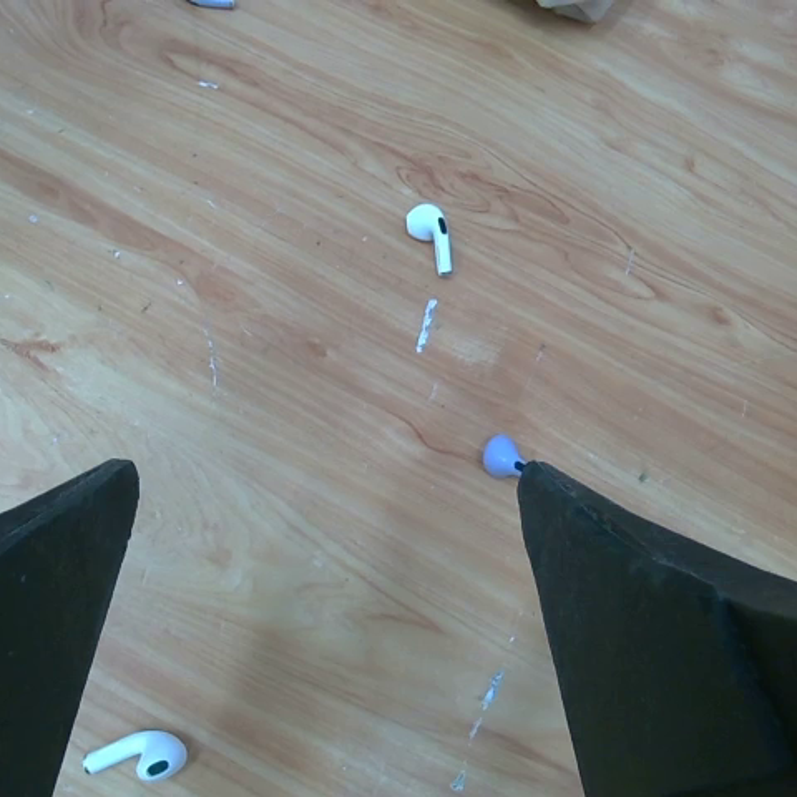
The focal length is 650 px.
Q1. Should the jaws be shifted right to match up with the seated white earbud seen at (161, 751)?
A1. nope

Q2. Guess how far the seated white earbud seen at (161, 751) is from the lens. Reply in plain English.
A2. About 8.0 inches.

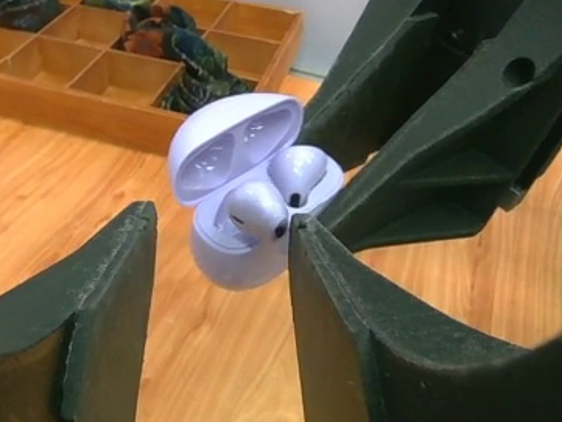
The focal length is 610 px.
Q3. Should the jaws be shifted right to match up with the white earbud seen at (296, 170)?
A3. yep

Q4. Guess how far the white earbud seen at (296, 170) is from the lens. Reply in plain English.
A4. About 6.4 inches.

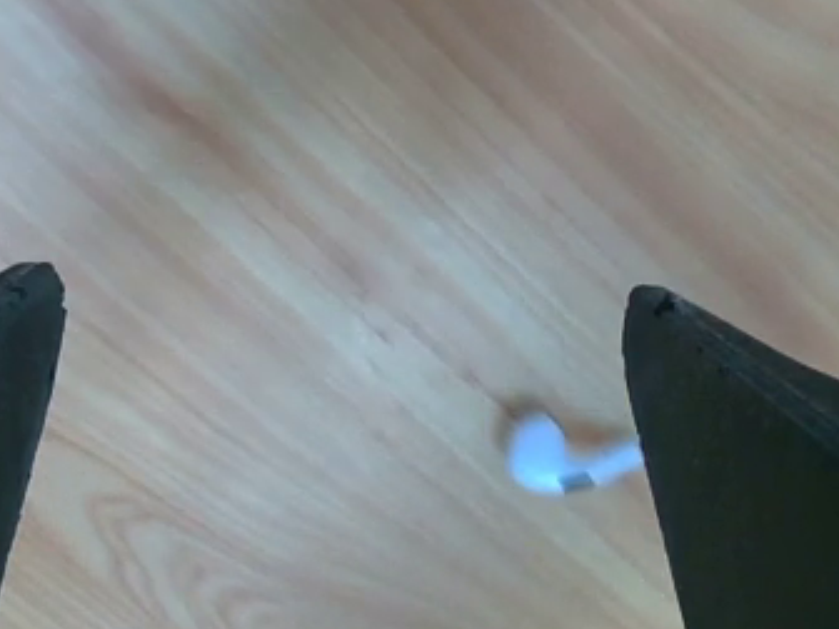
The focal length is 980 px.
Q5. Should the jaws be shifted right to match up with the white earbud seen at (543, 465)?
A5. yep

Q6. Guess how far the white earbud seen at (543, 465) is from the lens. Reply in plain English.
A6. About 8.8 inches.

